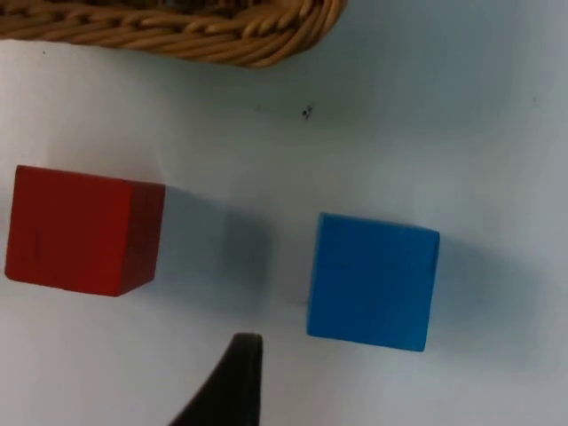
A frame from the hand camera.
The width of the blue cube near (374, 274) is 0.05 metres.
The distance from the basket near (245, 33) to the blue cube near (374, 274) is 0.11 metres.
